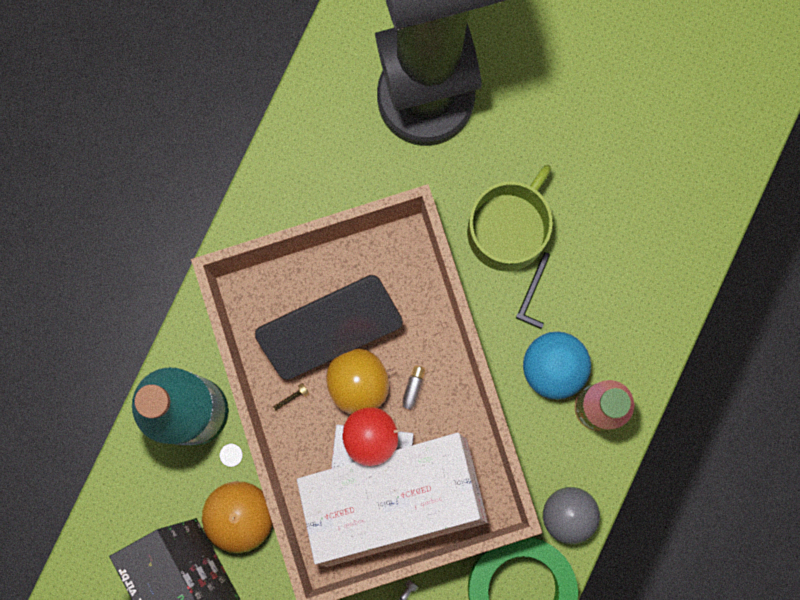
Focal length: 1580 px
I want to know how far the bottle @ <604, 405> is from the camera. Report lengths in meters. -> 1.60
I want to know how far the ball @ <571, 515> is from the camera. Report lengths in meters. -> 1.68
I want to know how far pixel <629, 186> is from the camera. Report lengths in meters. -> 1.78
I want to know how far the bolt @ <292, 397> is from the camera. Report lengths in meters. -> 1.74
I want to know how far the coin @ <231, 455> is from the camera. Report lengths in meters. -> 1.75
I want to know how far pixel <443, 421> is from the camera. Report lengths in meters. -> 1.75
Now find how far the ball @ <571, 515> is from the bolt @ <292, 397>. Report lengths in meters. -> 0.33
